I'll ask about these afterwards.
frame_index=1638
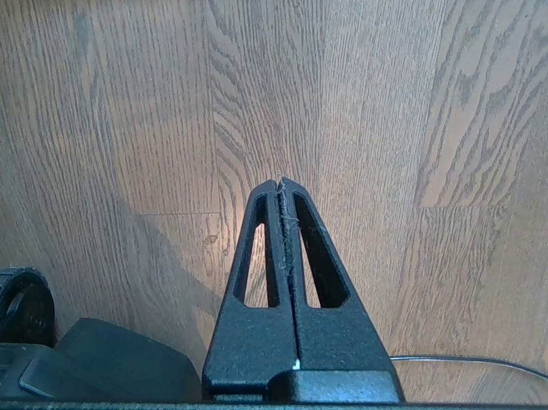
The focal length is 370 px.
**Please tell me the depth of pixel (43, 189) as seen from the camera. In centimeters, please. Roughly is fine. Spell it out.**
forty-five centimetres

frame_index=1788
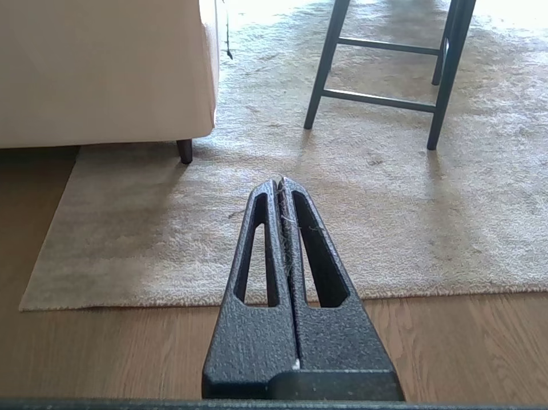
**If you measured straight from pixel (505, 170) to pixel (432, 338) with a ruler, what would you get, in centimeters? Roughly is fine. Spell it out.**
fifty-eight centimetres

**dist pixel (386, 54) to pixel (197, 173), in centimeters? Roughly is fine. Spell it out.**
ninety-four centimetres

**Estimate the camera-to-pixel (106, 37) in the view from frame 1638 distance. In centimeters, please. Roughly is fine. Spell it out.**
thirty-nine centimetres

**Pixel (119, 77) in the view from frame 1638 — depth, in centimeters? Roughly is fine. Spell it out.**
forty centimetres

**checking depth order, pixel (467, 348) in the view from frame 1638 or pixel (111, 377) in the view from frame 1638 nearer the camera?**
pixel (111, 377) in the view from frame 1638

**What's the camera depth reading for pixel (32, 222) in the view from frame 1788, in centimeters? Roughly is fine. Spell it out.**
ninety-two centimetres

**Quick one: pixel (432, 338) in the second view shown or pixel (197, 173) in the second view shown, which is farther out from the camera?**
pixel (197, 173) in the second view shown

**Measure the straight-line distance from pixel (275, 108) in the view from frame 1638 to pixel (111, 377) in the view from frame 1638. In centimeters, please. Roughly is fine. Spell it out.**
thirty-five centimetres

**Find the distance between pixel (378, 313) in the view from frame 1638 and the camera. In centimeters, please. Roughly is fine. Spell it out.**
fifty-five centimetres

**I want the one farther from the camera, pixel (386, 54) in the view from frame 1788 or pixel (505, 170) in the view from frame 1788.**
pixel (386, 54) in the view from frame 1788

